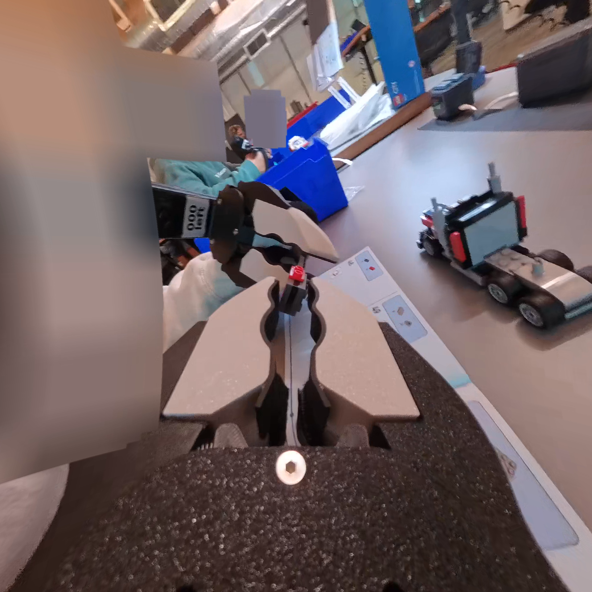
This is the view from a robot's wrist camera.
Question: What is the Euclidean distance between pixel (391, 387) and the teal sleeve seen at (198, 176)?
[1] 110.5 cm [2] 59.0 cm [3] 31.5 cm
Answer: [1]

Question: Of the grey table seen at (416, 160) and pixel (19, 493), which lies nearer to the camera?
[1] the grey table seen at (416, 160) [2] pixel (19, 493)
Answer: [2]

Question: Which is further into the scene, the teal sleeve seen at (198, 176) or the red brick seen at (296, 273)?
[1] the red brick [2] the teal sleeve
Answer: [2]

